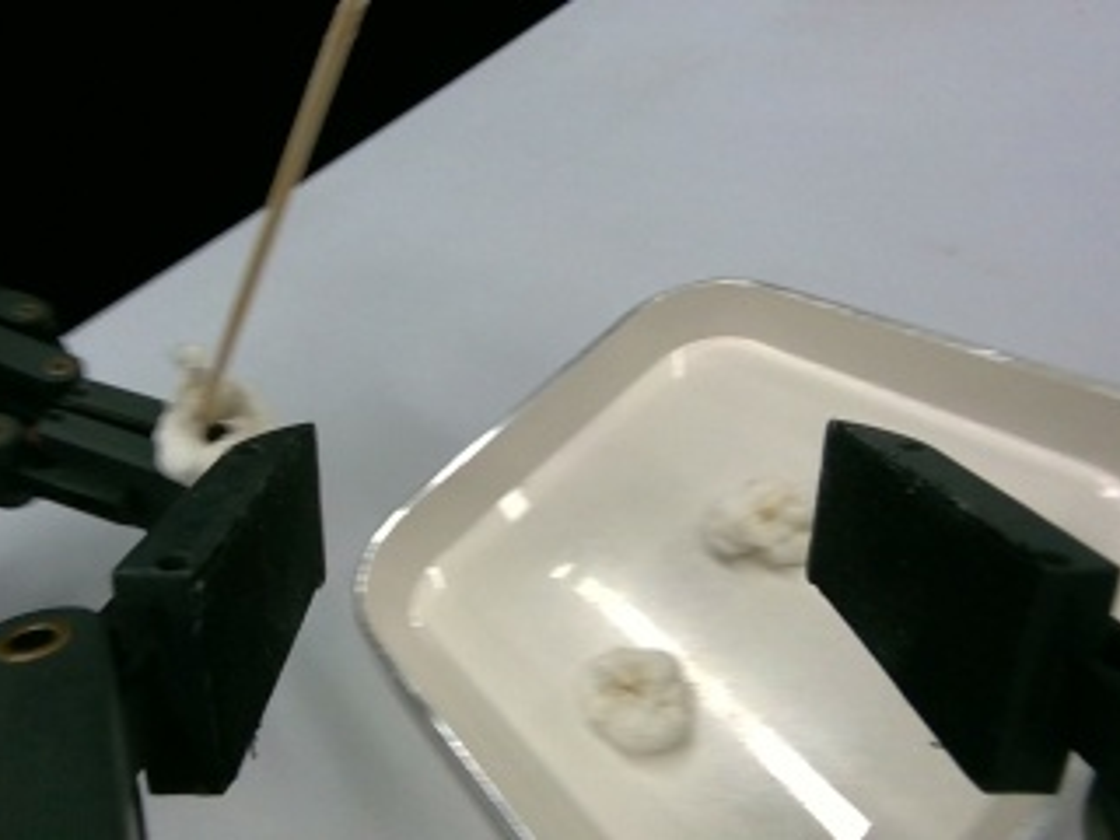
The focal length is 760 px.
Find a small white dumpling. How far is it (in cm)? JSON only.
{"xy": [638, 691], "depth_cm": 16.0}
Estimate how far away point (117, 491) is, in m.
0.15
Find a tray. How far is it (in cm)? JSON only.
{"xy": [540, 565], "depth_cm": 20.3}
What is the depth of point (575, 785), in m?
0.16
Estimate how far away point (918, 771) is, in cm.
13.7
